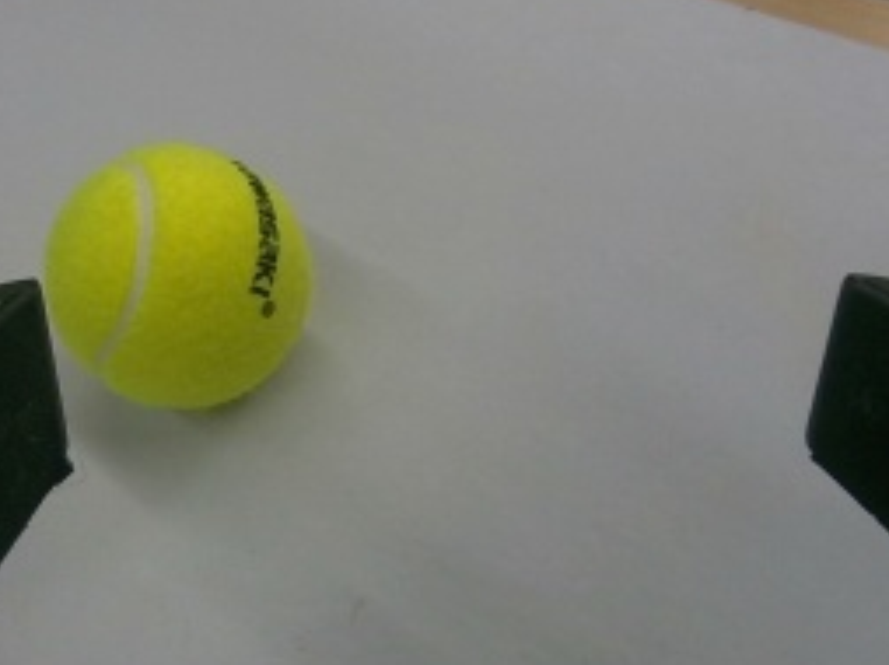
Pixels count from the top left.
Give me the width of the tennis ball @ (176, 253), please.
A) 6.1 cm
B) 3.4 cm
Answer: A) 6.1 cm
